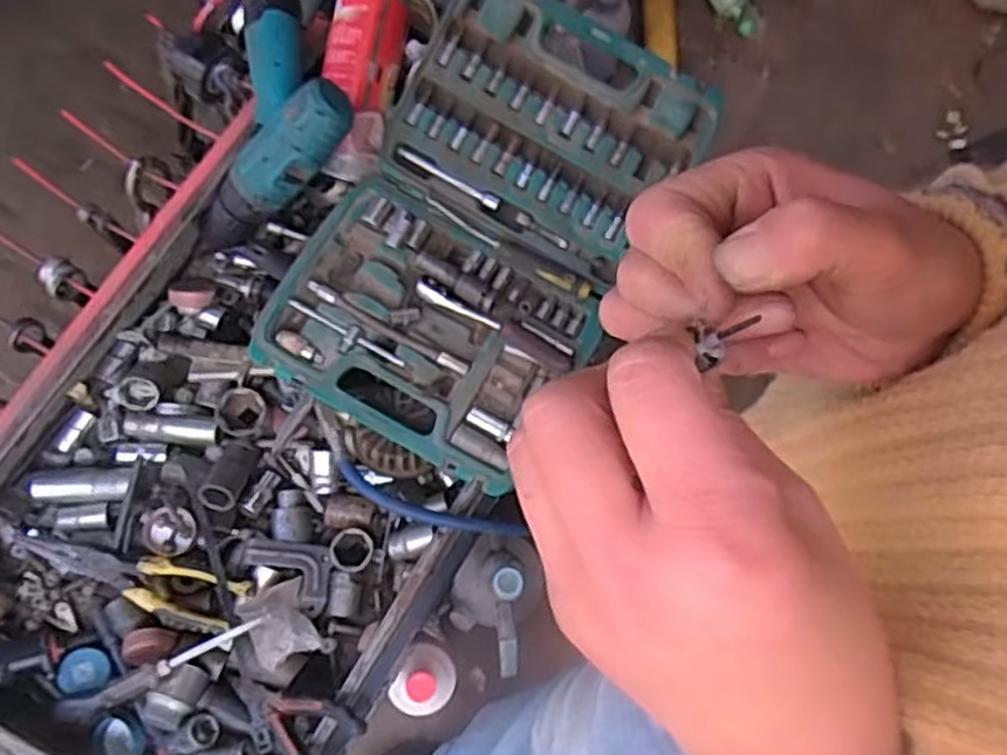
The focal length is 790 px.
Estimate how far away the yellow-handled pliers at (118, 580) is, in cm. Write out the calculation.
Edge pixels: (3, 529), (213, 584)
Actual size parallel to the image plane: about 17.4 cm
Apparent size = sqrt((213 - 3)^2 + (584 - 529)^2) = 217 px
Depth = focal length * actual size / apparent size = 790 * 17.4 / 217 = 63.3 cm
